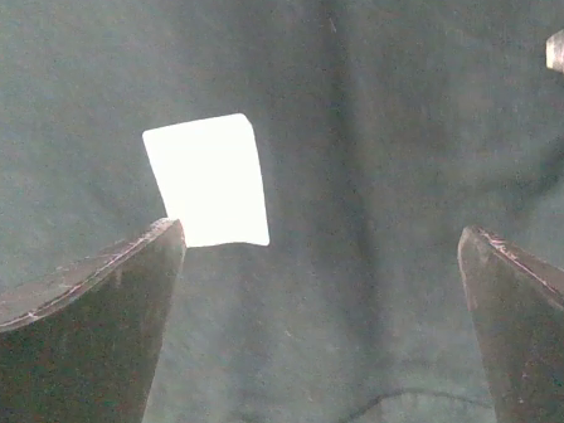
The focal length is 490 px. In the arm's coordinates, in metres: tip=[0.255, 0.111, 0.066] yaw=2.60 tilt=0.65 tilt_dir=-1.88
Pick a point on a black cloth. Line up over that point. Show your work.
Black cloth: pixel (366, 15)
Where the gripper would land: (341, 196)
Offset right in the picture: about 0.008 m
Offset up in the picture: about 0.068 m
Picture right, in the arm's axes = (cos(yaw), sin(yaw)) = (cos(2.60), sin(2.60)) = (-0.857, 0.516)
Picture up, in the arm's axes = (-sin(yaw), cos(yaw)) = (-0.516, -0.857)
Move = offset right * picture right + offset up * picture up = 0.008 * (-0.857, 0.516) + 0.068 * (-0.516, -0.857) = (-0.042, -0.054) m
New position = tip + move = (0.255, 0.111) + (-0.042, -0.054) = (0.213, 0.057) m
Distance to move = sqrt((-0.042)^2 + (-0.054)^2) = 0.068 m
Lined up before the move (within 0.02 m)? 0.068 >= 0.02, so no
